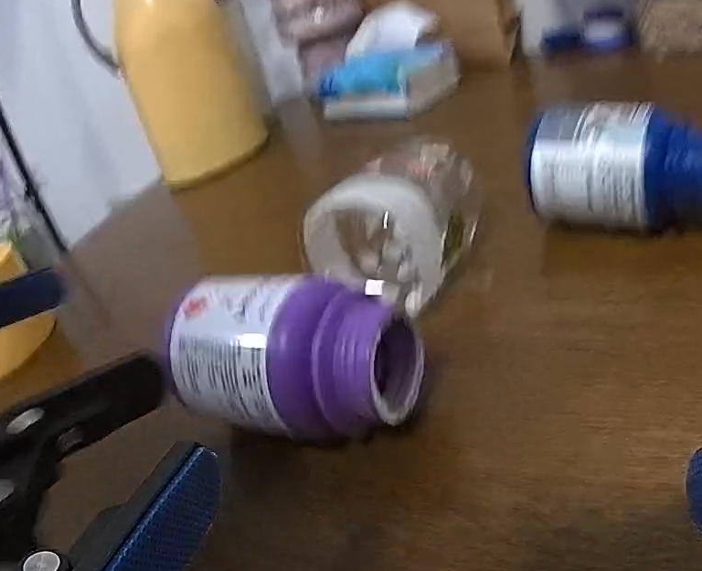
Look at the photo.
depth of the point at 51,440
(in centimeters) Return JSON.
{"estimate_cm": 13.0}
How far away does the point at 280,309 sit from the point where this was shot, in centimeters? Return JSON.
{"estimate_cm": 20.1}
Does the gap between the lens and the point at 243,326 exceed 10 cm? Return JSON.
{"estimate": true}
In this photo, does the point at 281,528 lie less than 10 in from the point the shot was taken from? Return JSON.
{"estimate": true}
